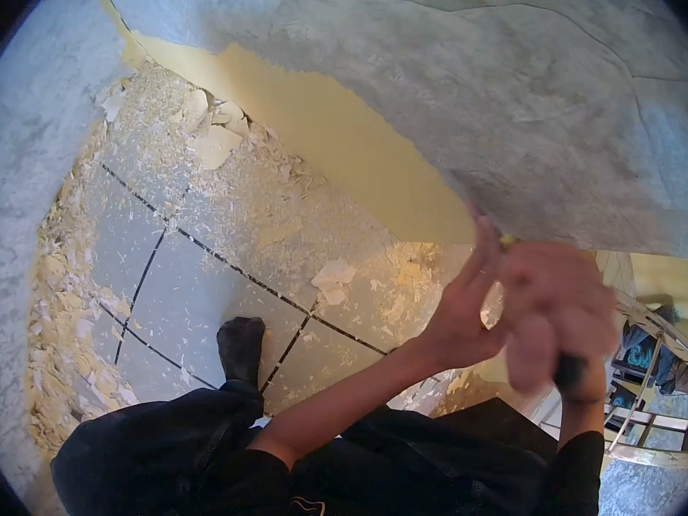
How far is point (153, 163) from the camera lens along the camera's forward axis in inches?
17.06

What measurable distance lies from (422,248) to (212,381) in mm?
566

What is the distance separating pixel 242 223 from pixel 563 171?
1.666ft

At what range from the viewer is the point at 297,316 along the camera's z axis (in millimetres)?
536

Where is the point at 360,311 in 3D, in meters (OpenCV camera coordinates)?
(0.035, 0.115, 0.566)

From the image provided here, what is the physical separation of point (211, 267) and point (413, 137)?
1.452 feet

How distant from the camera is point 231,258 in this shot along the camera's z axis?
1.627ft

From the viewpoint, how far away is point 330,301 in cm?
54.9

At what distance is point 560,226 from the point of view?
0.175 metres

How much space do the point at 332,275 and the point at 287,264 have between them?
0.309 feet

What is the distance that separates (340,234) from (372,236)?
2.67 inches

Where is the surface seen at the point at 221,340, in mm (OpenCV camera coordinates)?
(-256, 170, 490)

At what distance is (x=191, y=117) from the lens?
0.431 metres

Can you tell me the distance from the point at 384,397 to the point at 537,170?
10.67 inches

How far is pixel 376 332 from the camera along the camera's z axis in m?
0.577

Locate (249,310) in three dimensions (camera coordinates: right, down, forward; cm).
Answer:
(-19.5, 10.8, 51.4)

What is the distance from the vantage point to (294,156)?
48.9 centimetres

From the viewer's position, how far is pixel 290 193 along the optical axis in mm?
510
